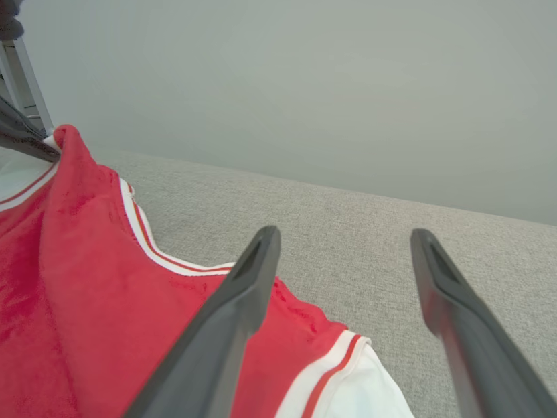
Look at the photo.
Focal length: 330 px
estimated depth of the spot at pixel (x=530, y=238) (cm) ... 29
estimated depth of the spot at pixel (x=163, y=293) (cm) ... 21
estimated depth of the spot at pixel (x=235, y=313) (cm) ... 8
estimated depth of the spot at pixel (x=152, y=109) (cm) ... 67
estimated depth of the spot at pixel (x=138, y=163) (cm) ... 40
